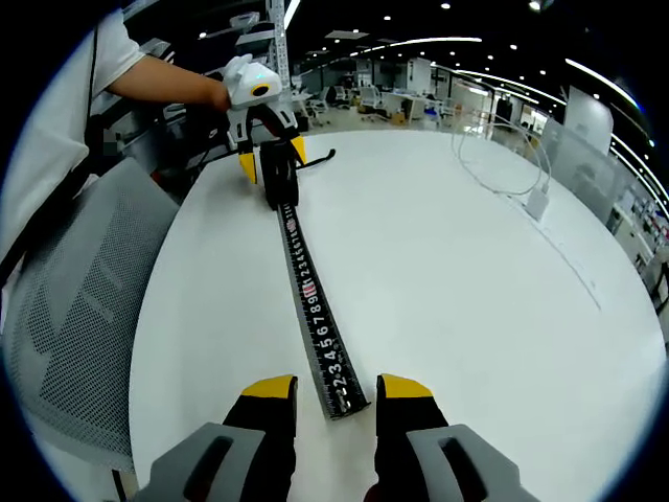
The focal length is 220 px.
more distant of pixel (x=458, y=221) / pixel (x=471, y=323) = pixel (x=458, y=221)
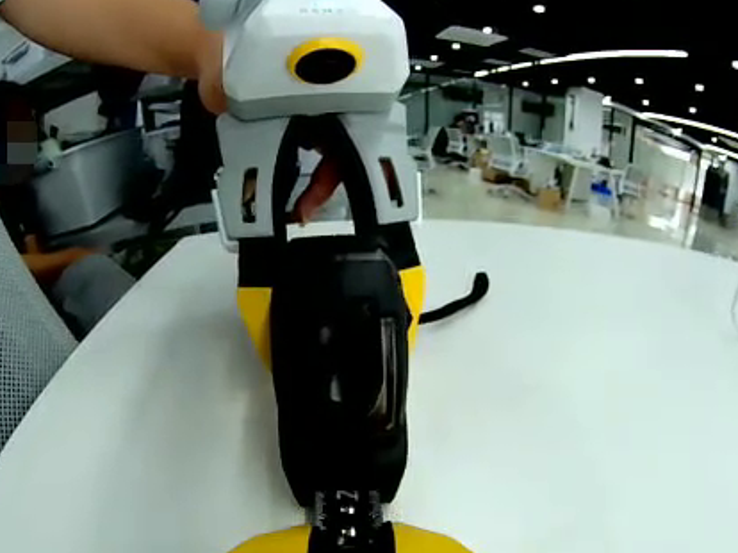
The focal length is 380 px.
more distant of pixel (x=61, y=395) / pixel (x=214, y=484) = pixel (x=61, y=395)
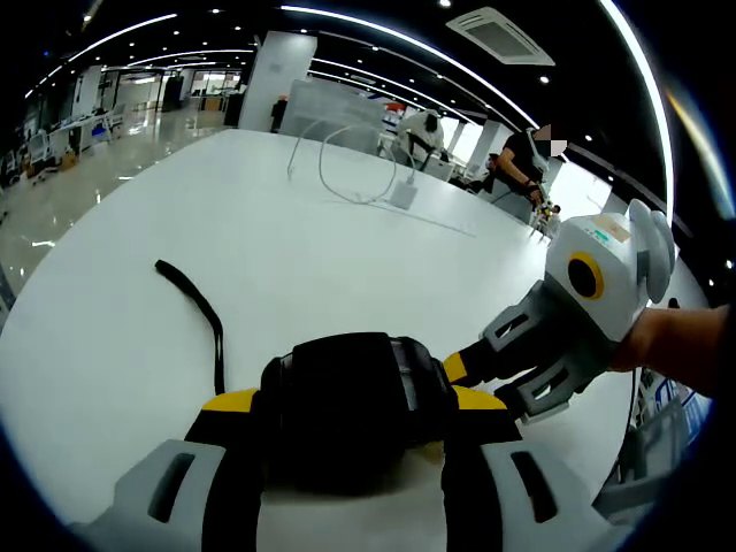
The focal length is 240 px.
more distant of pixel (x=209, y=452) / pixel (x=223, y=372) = pixel (x=223, y=372)
